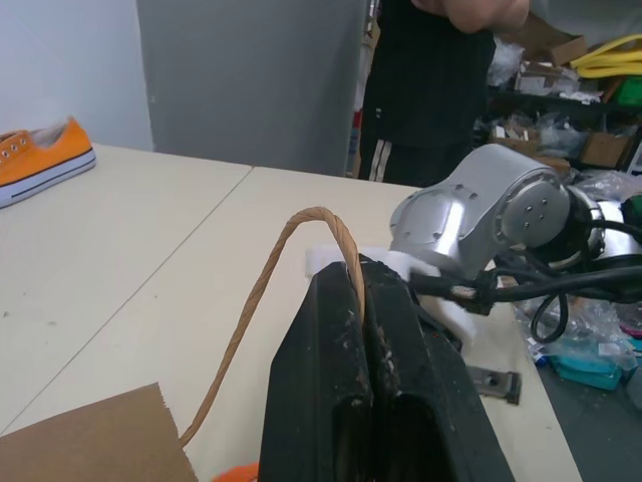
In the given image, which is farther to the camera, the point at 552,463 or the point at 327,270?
the point at 552,463

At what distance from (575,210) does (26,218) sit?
0.58m

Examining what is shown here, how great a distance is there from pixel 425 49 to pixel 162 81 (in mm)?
601

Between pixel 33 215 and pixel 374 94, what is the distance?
0.72m

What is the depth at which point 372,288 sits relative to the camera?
74mm

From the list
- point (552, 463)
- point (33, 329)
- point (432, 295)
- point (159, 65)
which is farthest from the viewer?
point (159, 65)

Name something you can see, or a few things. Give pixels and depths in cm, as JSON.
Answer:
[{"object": "person", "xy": [432, 90], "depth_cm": 86.9}]

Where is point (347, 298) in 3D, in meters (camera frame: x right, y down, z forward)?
(0.005, 0.010, 0.071)

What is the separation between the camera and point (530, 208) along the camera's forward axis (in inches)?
9.27

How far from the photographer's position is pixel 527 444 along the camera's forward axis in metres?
0.27

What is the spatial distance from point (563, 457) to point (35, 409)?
14.23 inches

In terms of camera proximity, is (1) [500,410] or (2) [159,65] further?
(2) [159,65]

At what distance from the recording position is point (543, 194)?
0.23 m

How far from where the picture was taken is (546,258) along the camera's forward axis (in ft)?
0.89

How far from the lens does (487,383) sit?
12.33 inches

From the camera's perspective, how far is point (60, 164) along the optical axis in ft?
1.89

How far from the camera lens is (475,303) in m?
0.22

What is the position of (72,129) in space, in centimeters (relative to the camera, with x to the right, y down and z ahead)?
(-38.6, -17.8, 60.9)
